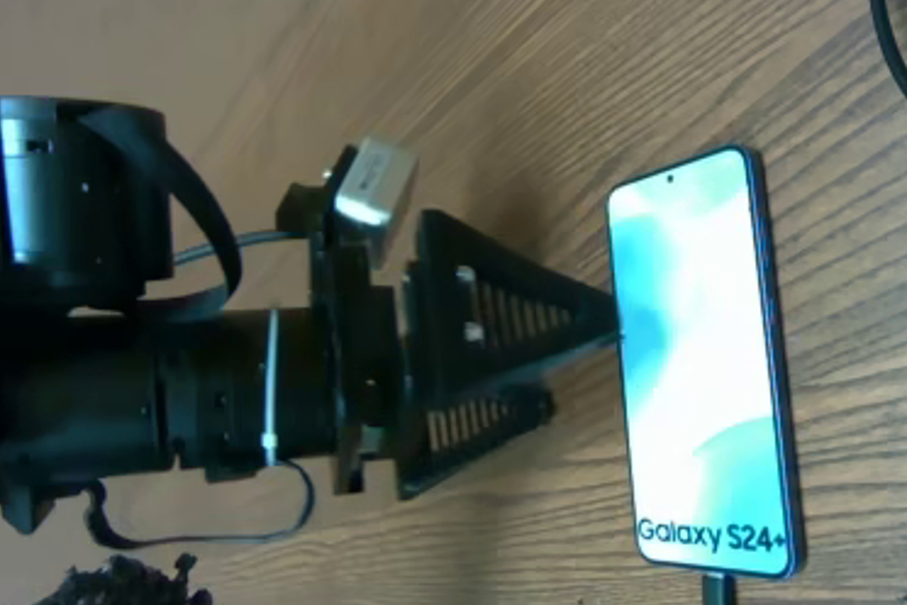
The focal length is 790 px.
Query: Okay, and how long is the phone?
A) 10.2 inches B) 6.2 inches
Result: B
